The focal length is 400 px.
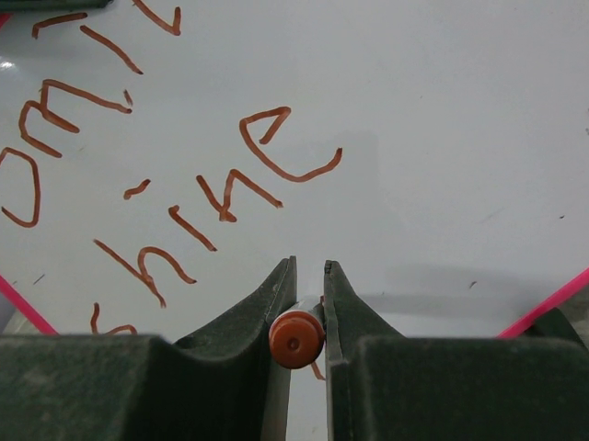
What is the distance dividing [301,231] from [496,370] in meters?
0.169

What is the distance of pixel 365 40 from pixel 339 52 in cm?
1.3

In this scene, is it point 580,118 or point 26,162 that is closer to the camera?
point 580,118

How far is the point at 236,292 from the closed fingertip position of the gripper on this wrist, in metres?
0.070

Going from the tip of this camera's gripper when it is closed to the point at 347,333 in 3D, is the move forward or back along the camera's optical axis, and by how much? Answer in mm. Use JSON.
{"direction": "back", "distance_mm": 69}

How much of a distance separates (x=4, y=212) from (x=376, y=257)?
18.9cm

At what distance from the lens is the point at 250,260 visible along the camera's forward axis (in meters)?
0.204

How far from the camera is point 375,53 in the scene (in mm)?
183

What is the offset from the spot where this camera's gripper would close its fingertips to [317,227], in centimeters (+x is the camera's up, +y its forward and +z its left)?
(1.5, 4.9, -0.6)

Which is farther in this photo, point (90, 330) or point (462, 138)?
point (90, 330)

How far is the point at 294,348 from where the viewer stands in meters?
0.084

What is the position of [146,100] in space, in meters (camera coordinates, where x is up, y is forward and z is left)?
(0.058, 0.197, 0.070)

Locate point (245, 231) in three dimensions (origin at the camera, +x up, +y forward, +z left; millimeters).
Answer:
(-6, 202, 24)

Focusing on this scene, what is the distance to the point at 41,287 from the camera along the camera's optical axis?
215 millimetres

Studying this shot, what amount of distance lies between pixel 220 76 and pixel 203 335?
14.5cm

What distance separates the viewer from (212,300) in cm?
20.9

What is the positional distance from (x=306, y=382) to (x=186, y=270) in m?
0.081

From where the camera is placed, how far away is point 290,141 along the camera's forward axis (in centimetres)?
19.3

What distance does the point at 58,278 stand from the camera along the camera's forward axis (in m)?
0.213

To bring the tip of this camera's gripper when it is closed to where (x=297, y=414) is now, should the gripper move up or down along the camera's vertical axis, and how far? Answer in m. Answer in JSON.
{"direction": "down", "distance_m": 0.077}

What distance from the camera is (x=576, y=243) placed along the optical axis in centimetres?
18.5

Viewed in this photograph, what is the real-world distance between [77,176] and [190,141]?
0.197 ft

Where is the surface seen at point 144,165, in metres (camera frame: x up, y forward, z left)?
(0.027, 0.202, 0.073)

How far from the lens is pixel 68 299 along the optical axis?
21.4 centimetres
